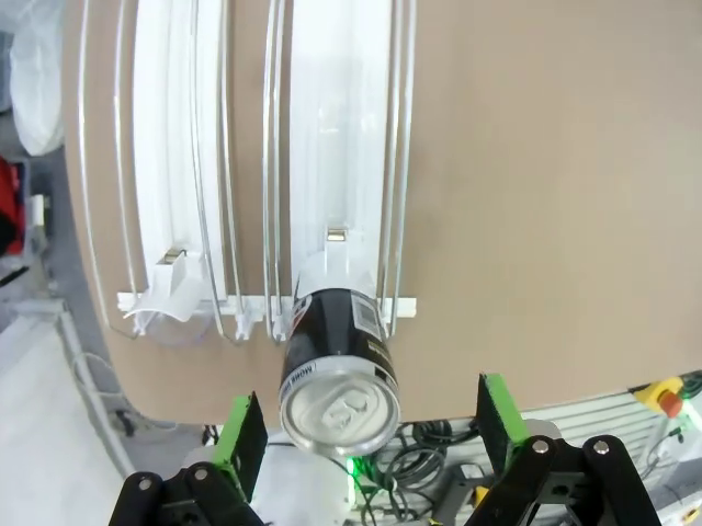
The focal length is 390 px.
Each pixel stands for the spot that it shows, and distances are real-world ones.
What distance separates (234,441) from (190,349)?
237 mm

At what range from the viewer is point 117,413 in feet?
4.82

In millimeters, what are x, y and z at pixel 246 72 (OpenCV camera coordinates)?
(-77, -143, 237)

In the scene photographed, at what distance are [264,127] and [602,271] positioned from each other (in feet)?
1.02

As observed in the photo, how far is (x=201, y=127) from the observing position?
245 millimetres

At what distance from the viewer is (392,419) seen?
172 mm

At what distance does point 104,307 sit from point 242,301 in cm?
13.2

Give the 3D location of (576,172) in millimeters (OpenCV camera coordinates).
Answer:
(176, -90, 280)

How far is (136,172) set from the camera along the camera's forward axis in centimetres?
25.2

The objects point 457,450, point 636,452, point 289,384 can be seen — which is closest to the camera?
point 289,384

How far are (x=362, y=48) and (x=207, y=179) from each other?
5.47 inches

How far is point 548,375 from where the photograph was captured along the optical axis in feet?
1.19

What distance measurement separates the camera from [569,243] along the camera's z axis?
0.31 meters

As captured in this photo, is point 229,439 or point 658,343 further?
point 658,343

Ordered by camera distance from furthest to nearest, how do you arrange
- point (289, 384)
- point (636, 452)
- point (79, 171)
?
1. point (636, 452)
2. point (79, 171)
3. point (289, 384)

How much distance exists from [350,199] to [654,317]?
0.35 meters

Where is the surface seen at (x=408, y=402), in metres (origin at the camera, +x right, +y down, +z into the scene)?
(0.047, 0.113, 0.361)

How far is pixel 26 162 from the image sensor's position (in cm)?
91.8

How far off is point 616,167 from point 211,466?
0.35 meters

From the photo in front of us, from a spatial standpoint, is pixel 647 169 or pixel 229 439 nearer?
pixel 229 439

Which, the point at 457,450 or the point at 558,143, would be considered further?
the point at 457,450

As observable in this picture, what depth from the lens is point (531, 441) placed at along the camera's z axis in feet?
0.33

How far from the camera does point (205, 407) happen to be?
34.9cm
